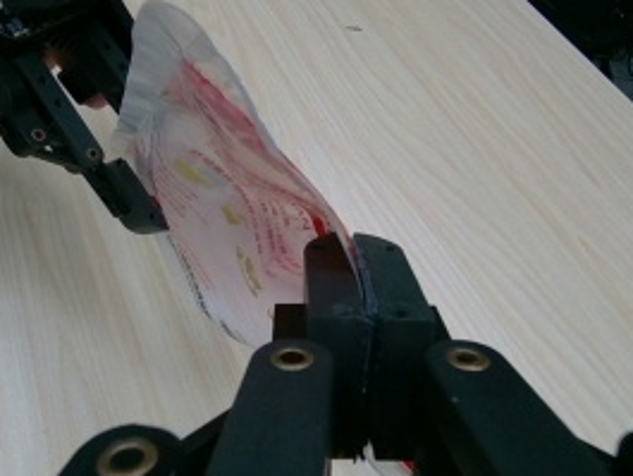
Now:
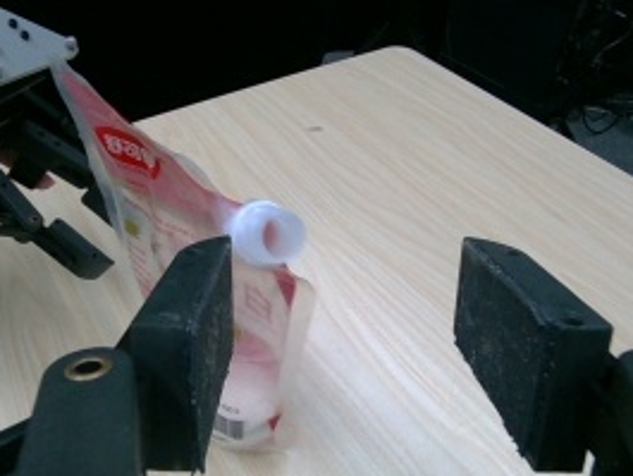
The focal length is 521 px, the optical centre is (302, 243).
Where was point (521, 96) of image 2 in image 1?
[571, 24]
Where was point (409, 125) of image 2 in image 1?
[456, 43]
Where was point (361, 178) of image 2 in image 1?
[395, 95]
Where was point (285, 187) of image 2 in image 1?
[312, 91]
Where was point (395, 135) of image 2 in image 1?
[439, 52]
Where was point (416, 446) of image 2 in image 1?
hidden
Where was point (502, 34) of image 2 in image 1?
out of view
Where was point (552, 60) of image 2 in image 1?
out of view
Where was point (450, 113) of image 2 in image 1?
[503, 37]
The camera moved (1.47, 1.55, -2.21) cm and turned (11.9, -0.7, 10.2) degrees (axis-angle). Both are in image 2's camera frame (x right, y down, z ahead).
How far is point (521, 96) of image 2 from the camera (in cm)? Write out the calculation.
Same point in image 1: (571, 24)
Lens distortion: small
Corrected for the turn = (571, 24) rotated by (-11.9, 0.7, -10.2) degrees = (529, 101)
Parallax in x = 529 - 521 = 8 px, too small to triangulate
Estimated depth ≈ 151.3 cm
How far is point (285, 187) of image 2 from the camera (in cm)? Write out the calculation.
Same point in image 1: (312, 91)
Lens distortion: small
Corrected for the turn = (312, 91) rotated by (-11.9, 0.7, -10.2) degrees = (301, 203)
Parallax in x = 301 - 285 = 16 px
Pixels from centre = 301 - 302 = -1 px
Depth = (focal length × move right - pixels from centre × move ahead) / parallax = (521 × 1.47 - (-1) × (-2.21)) / 16 = (765.87 - 2.21) / 16 = 763.66 / 16 = 47.7 cm
